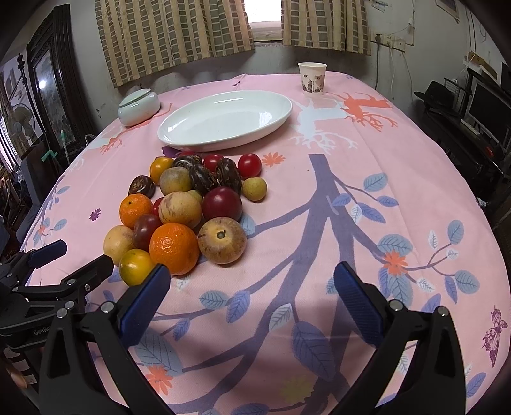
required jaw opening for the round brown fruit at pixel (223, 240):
4.0 centimetres
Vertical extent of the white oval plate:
3.5 centimetres
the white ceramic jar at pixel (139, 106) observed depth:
43.3 centimetres
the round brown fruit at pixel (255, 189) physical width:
2.7 centimetres
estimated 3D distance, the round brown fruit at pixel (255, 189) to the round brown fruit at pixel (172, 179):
9.5 centimetres
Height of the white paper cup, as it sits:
8.4 centimetres
